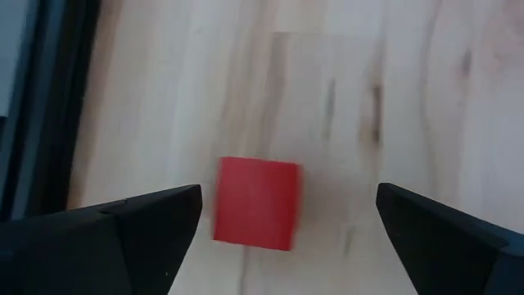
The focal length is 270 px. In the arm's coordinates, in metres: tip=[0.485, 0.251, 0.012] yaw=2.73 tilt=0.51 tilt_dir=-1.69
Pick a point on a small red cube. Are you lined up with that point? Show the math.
Small red cube: pixel (259, 184)
Spot straight below the gripper: (289, 196)
Offset right in the image ≈ -0.008 m
Offset up in the image ≈ 0.004 m
Image right, in the arm's axes = (cos(yaw), sin(yaw)) = (cos(2.73), sin(2.73)) = (-0.916, 0.400)
Image up, in the arm's axes = (-sin(yaw), cos(yaw)) = (-0.400, -0.916)
Move = offset right * image right + offset up * image up = -0.008 * (-0.916, 0.400) + 0.004 * (-0.400, -0.916) = (0.006, -0.007) m
Target = tip + move = (0.485, 0.251) + (0.006, -0.007) = (0.491, 0.244) m
Distance to move = sqrt(0.006^2 + (-0.007)^2) = 0.009 m
Lined up (within 0.02 m)? 0.009 < 0.02, so yes
